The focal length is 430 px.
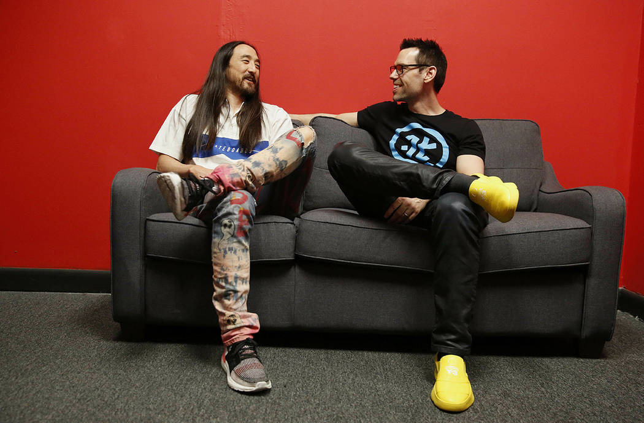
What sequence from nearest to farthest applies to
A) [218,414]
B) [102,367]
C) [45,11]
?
[218,414], [102,367], [45,11]

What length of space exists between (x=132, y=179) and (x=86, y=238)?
0.98 metres

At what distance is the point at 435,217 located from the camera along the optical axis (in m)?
1.27

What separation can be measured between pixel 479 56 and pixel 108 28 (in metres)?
1.88

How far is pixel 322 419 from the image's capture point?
102cm

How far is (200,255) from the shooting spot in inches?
54.1

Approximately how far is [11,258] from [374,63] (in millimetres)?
2100

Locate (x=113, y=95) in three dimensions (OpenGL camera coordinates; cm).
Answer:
(-105, 58, -214)

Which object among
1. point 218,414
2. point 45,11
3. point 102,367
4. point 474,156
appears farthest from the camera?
point 45,11

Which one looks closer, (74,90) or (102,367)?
(102,367)

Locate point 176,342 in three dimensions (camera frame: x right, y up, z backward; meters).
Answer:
(-0.51, -0.45, -1.48)

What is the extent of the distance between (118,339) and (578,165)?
2.28 m

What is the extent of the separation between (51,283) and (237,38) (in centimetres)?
154

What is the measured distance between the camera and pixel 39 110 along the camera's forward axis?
7.03ft

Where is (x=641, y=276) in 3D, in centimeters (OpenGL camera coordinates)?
(151, -31, -202)

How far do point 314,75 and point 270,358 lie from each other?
144 cm

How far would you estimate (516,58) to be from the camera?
2.19 meters

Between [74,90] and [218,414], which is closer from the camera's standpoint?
[218,414]

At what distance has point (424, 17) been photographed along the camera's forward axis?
216cm

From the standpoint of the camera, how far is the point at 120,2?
2.12m

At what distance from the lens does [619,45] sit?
216 centimetres

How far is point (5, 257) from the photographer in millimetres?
2170
